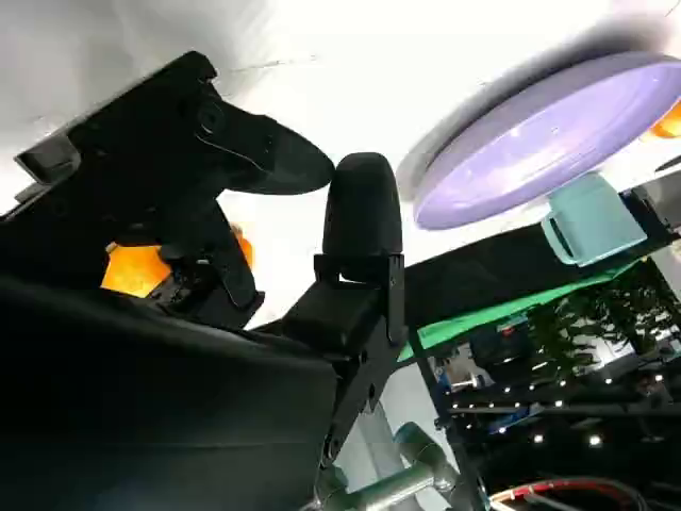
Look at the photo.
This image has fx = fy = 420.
Input: How much deeper does the surface at (481,348) sit in the image than the surface at (621,22), in cm? Return JSON.
Output: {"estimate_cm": 338.5}
Input: What's the z-distance of the surface at (351,124) from the camera, in cm? Return JSON.
Output: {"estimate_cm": 20.9}
Input: The surface at (555,61) from the surface at (481,348), distance, in cm? Return JSON.
Output: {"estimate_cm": 365.6}
Input: How distant is the surface at (505,132) from the surface at (351,124), in cm? Return JSON.
Output: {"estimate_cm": 8.3}
